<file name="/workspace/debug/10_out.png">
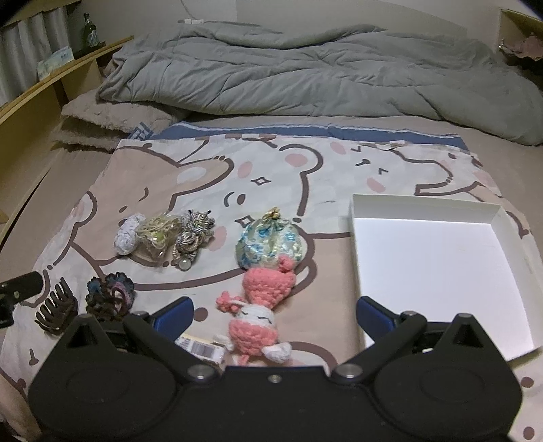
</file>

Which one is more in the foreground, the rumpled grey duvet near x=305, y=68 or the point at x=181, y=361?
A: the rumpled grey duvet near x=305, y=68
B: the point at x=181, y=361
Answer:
B
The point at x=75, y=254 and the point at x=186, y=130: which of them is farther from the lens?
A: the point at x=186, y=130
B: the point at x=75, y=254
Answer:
A
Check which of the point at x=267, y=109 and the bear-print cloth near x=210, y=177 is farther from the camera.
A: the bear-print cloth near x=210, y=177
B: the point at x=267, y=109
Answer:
B
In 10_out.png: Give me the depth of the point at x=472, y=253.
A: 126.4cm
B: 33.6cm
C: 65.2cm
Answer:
B
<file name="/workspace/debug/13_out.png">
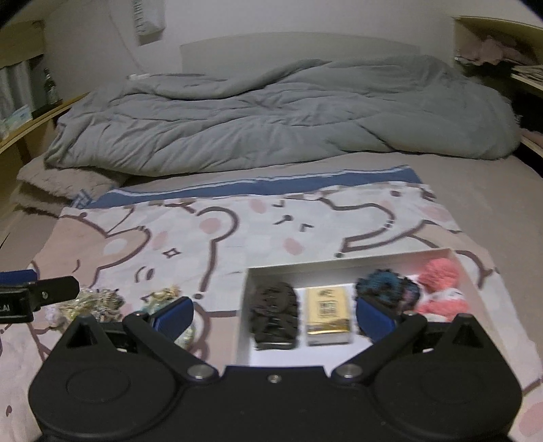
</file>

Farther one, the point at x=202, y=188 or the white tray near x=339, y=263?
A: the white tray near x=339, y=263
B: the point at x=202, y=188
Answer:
B
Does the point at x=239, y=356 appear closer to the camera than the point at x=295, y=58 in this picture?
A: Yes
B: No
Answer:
A
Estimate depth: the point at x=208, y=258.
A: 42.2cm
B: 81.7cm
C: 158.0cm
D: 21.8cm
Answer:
A
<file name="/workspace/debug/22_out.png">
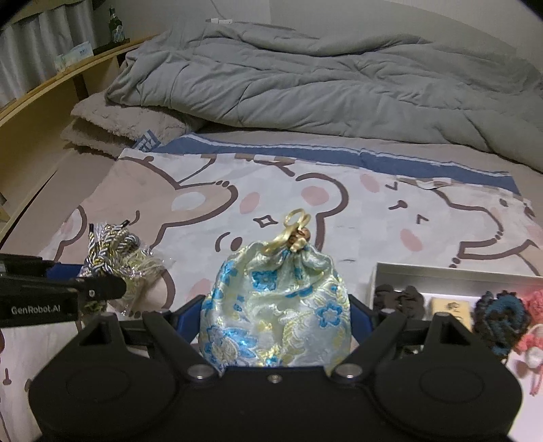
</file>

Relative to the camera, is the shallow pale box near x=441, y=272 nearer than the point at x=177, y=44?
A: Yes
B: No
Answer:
A
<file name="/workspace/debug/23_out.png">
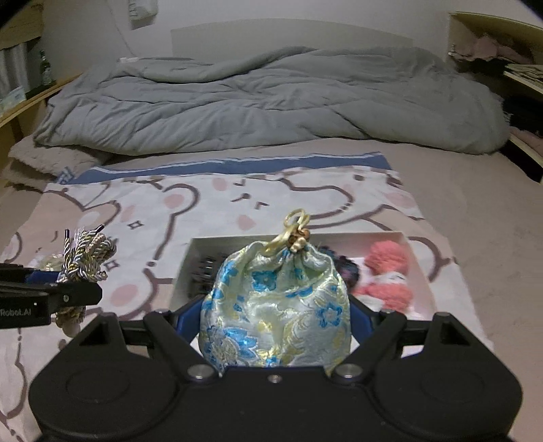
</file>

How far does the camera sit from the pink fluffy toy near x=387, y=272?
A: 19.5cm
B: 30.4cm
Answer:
B
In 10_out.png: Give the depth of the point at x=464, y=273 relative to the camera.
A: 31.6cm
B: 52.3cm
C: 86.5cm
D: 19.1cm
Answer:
A
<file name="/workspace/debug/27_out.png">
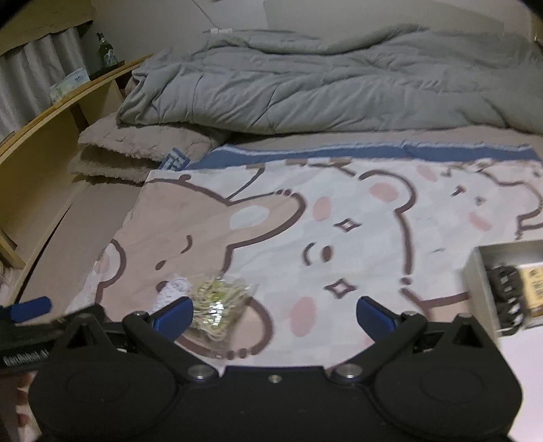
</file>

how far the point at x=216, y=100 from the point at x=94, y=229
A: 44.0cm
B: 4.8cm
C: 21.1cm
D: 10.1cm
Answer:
A
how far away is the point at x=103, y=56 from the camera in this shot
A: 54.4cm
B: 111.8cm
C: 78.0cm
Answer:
C
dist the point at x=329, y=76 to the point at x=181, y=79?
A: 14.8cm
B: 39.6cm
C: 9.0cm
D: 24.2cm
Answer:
B
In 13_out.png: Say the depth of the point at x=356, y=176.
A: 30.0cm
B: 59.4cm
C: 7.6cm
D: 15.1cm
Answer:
B
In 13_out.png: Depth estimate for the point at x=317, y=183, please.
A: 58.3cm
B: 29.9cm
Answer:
A
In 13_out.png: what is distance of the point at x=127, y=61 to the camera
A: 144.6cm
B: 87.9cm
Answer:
B
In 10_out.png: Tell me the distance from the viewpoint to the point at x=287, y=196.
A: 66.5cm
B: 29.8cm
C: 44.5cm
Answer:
C
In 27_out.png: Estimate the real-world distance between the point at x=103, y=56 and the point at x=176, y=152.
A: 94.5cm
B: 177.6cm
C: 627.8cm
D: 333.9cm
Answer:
A
